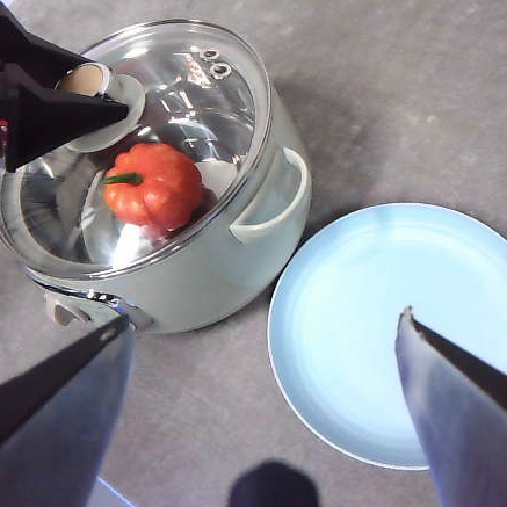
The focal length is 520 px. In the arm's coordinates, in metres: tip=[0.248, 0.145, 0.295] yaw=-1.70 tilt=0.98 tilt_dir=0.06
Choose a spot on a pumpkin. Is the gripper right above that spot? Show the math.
Pumpkin: at (154, 186)
Spot straight below the gripper: (369, 484)
Offset right in the image ~ -0.136 m
Offset up in the image ~ 0.198 m
Image right, in the arm's axes = (cos(yaw), sin(yaw)) = (cos(-1.70), sin(-1.70)) = (-0.129, -0.992)
Image up, in the arm's axes = (-sin(yaw), cos(yaw)) = (0.992, -0.129)
Move = offset right * image right + offset up * image up = -0.136 * (-0.129, -0.992) + 0.198 * (0.992, -0.129) = (0.214, 0.109) m
New position = tip + move = (0.248, 0.145) + (0.214, 0.109) = (0.462, 0.254) m
Distance to move = sqrt(0.214**2 + 0.109**2) = 0.240 m
Lined up (within 0.02 m)? 0.240 >= 0.02, so no
